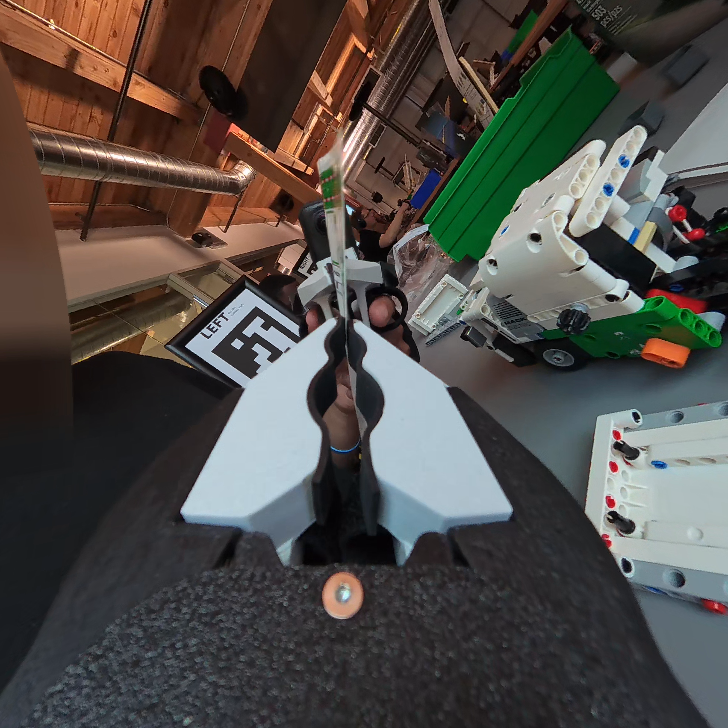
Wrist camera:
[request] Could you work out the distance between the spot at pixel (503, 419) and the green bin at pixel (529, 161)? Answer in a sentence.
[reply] The spot at pixel (503, 419) and the green bin at pixel (529, 161) sit about 41.9 centimetres from each other.
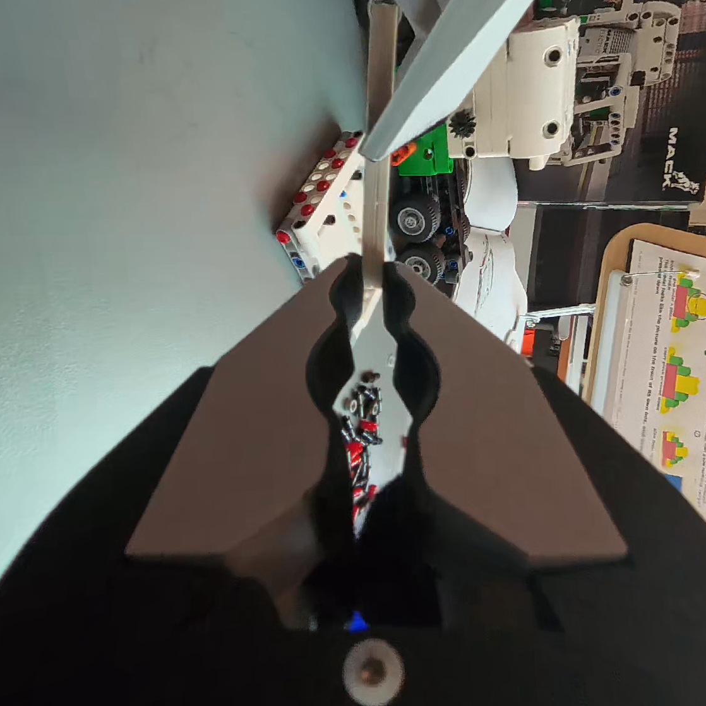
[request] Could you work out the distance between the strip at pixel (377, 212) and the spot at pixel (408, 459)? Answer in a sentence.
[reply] The strip at pixel (377, 212) and the spot at pixel (408, 459) sit about 8.8 centimetres from each other.
